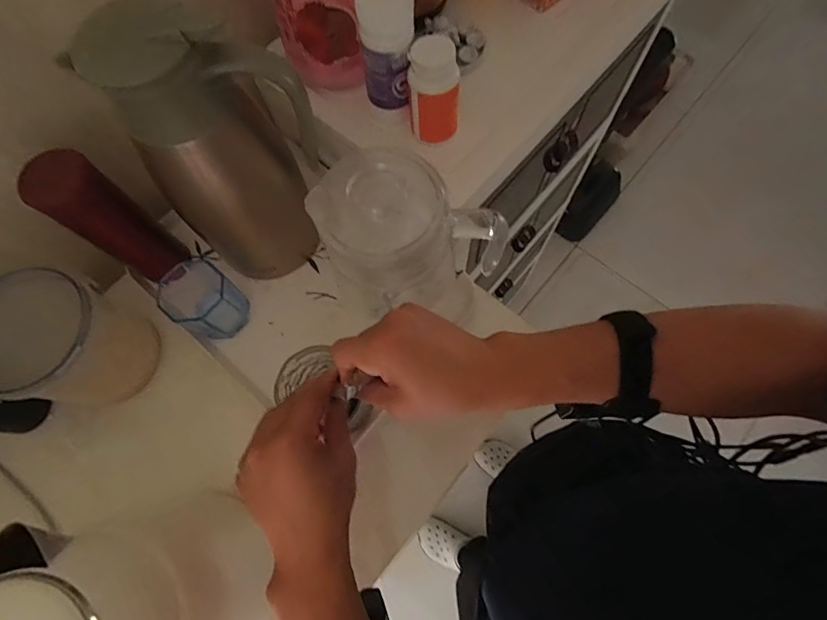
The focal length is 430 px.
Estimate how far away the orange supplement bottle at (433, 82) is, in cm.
41.5
